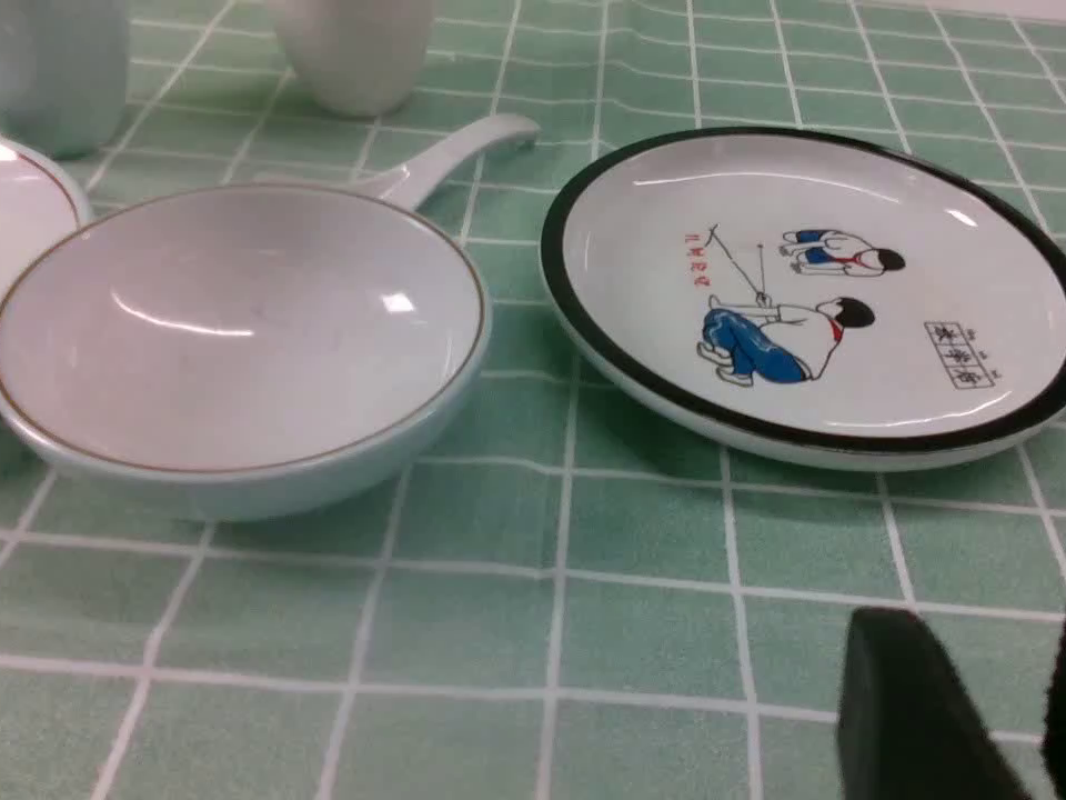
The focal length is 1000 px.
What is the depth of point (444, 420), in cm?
26.5
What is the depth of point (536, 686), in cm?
24.8
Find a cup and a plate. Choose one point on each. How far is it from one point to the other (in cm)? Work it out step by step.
Cup: at (351, 40), depth ≈ 40.8 cm
Plate: at (810, 292), depth ≈ 37.2 cm
Difference in the image plane ≈ 20.8 cm
Depth difference = 40.8 - 37.2 = 3.6 cm
Straight-line distance = √(difference in the image plane² + depth difference²) = √(20.8² + 3.6²) = 21.1 cm
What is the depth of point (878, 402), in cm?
33.0
